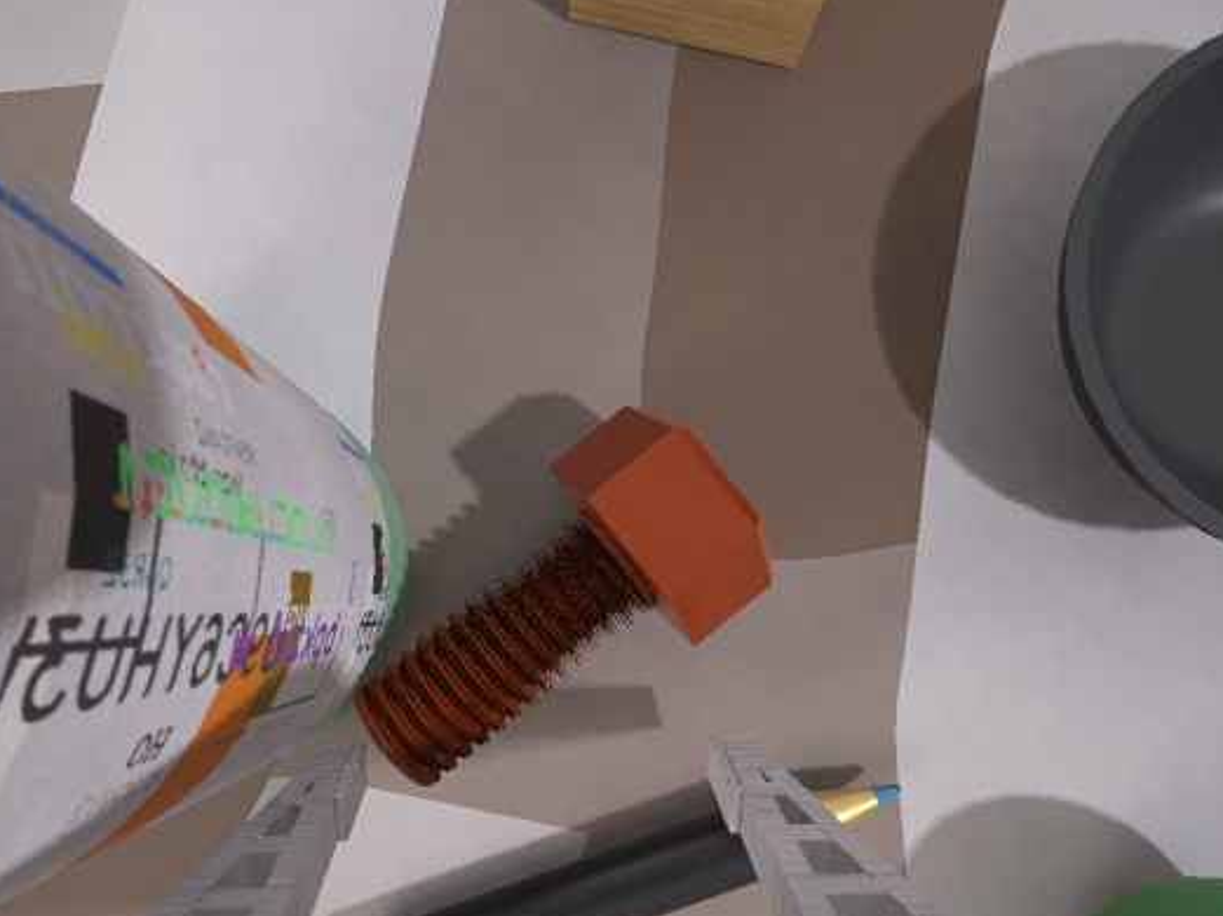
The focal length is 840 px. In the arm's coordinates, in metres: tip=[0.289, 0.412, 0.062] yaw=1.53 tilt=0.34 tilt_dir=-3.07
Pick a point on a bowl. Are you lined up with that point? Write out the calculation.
Bowl: pixel (1193, 290)
Going straight down, the gripper lands at: (541, 741)
Gap right in the picture ≈ 0.111 m
Gap up in the picture ≈ 0.075 m
Picture right, in the arm's axes = (cos(yaw), sin(yaw)) = (cos(1.53), sin(1.53)) = (0.041, 0.999)
Picture up, in the arm's axes = (-sin(yaw), cos(yaw)) = (-0.999, 0.041)
Move = gap right * picture right + gap up * picture up = 0.111 * (0.041, 0.999) + 0.075 * (-0.999, 0.041) = (-0.070, 0.114) m
Goal = tip + move = (0.289, 0.412) + (-0.070, 0.114) = (0.219, 0.526) m
Distance to move = sqrt((-0.070)^2 + 0.114^2) = 0.134 m
Lined up (within 0.02 m)? 0.134 >= 0.02, so no
